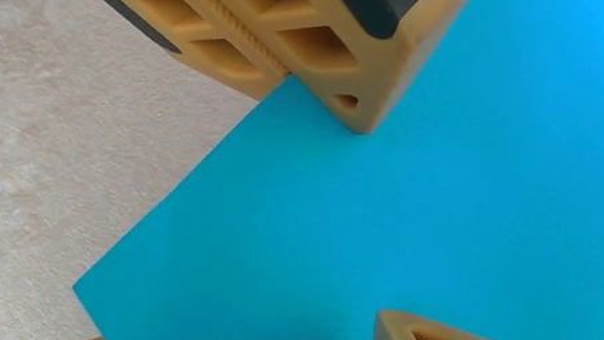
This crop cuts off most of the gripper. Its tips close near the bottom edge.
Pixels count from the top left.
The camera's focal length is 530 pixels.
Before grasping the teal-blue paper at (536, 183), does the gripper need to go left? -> No.
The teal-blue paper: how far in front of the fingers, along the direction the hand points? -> The remaining forward travel before the fingers are even with the teal-blue paper is 0.039 meters.
